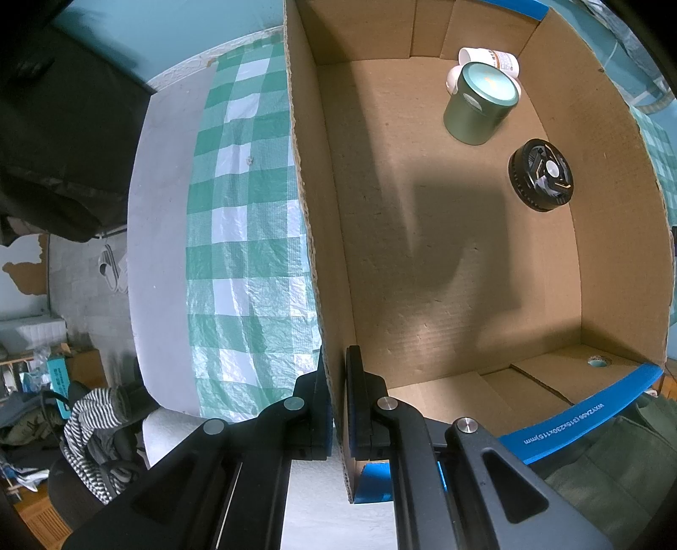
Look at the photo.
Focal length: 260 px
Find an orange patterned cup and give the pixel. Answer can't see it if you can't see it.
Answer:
can't see it
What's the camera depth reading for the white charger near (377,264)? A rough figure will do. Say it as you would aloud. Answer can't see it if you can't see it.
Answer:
can't see it
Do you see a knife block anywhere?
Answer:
Nope.
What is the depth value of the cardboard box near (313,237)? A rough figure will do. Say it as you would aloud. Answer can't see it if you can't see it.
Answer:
Nine centimetres.
